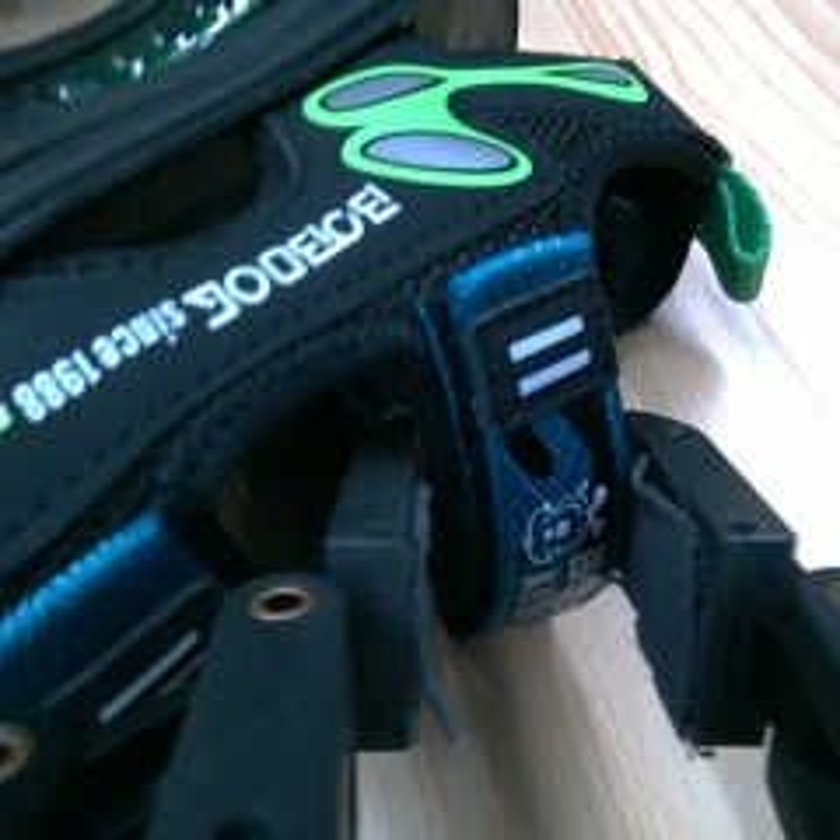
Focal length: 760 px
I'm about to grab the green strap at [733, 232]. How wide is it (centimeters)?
approx. 1.1 cm
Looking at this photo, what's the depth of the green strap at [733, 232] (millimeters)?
approx. 133 mm
